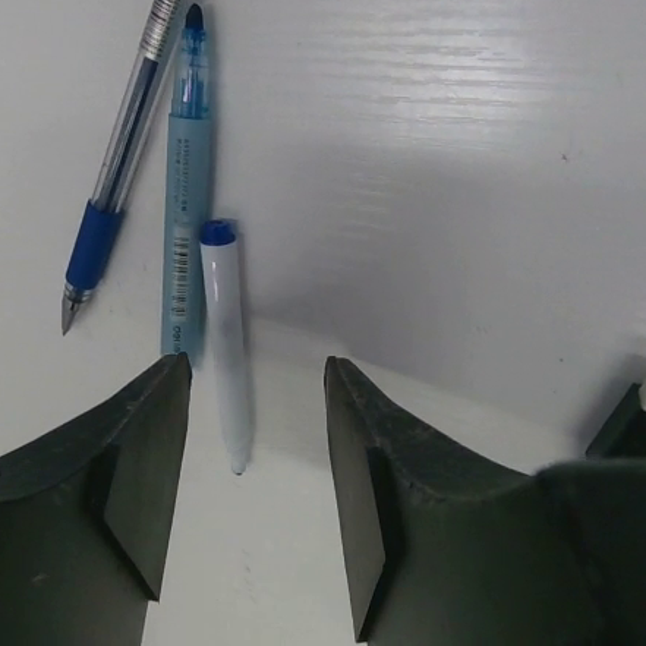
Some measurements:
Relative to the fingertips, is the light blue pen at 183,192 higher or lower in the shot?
higher
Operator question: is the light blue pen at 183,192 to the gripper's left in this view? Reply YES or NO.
YES
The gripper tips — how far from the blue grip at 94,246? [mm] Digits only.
64
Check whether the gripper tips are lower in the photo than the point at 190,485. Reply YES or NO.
NO
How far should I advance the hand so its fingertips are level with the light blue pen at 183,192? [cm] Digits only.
3.6
